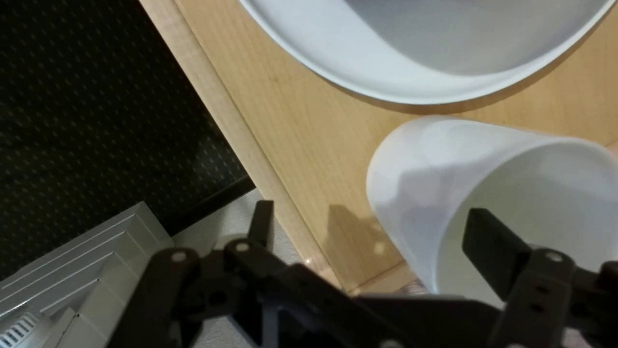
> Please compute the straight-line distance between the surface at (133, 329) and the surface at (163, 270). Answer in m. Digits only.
0.022
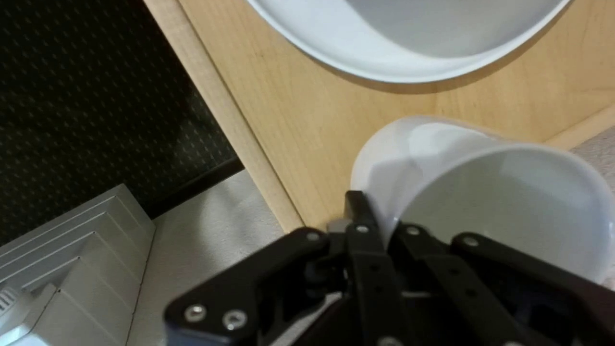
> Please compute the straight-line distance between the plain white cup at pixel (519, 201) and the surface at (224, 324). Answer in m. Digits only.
0.163
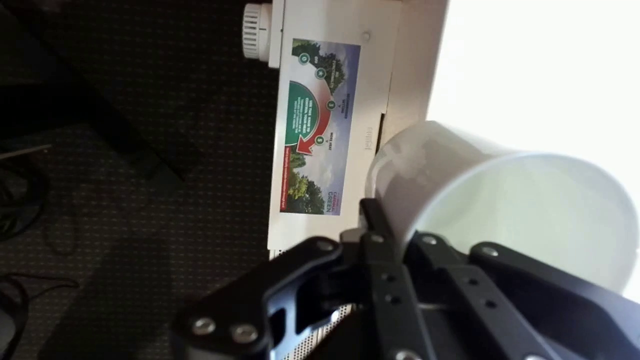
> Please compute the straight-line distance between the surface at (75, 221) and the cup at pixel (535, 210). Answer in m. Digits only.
1.176
